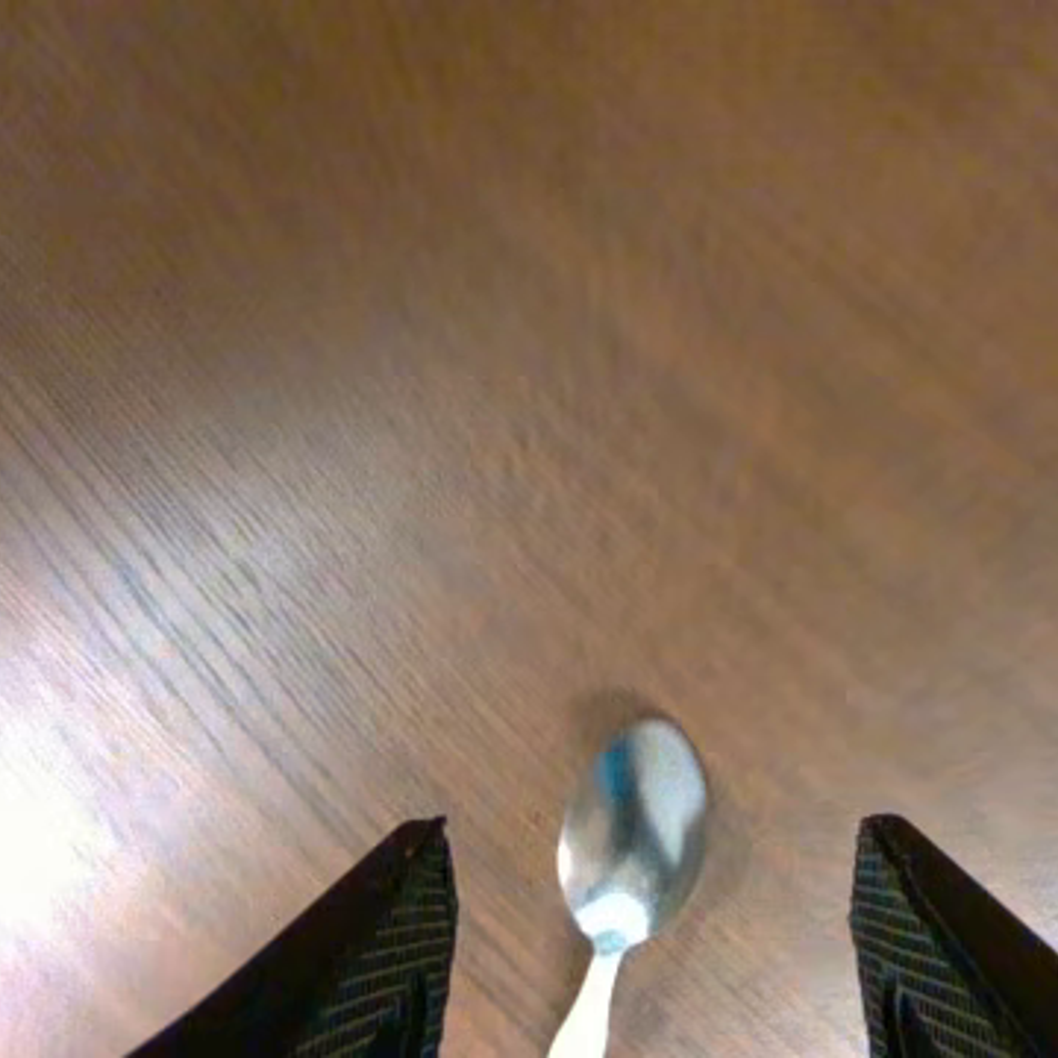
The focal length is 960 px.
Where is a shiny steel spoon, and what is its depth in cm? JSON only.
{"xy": [642, 797], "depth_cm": 18.8}
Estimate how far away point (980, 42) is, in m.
0.137
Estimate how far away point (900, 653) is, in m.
0.163
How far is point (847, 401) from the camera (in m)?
0.155
